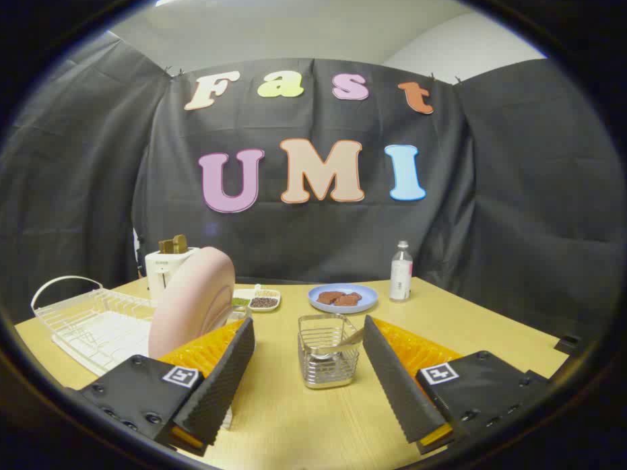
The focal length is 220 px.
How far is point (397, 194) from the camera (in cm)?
96.2
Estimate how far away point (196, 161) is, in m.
0.872
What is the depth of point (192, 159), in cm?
86.1
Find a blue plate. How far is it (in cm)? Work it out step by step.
Position in the image: (339, 287)
Opposite edges: (308, 298), (377, 298)
Size in the image = 377 − 308 = 69 px
Physical size ≈ 20.4 cm
Depth = focal length × physical size / size in the image = 220 × 20.4 / 69 = 65.0 cm
